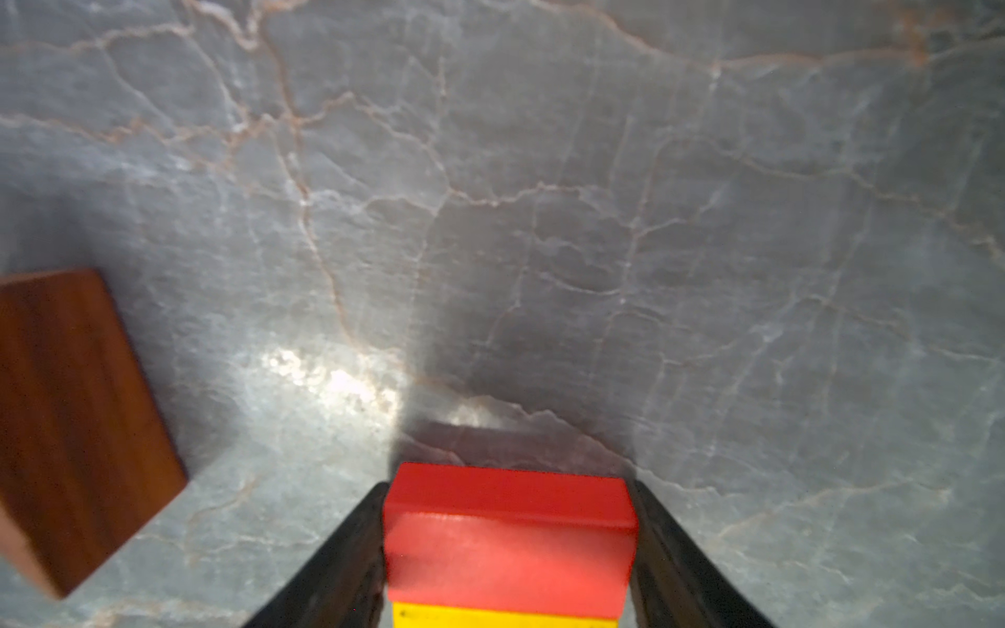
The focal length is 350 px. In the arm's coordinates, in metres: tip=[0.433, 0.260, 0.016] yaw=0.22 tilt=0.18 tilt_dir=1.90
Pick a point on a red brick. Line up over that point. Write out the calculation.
Red brick: at (508, 555)
Spot straight below the gripper: (504, 509)
Offset right in the image ≈ 0.001 m
Offset up in the image ≈ 0.002 m
Image right, in the arm's axes = (cos(yaw), sin(yaw)) = (cos(0.22), sin(0.22)) = (0.976, 0.218)
Image up, in the arm's axes = (-sin(yaw), cos(yaw)) = (-0.218, 0.976)
Move = offset right * image right + offset up * image up = 0.001 * (0.976, 0.218) + 0.002 * (-0.218, 0.976) = (0.001, 0.002) m
New position = tip + move = (0.433, 0.260) + (0.001, 0.002) = (0.434, 0.262) m
Length of the move = sqrt(0.001^2 + 0.002^2) = 0.002 m
Lined up before moving (within 0.02 m)? 0.002 < 0.02, so yes
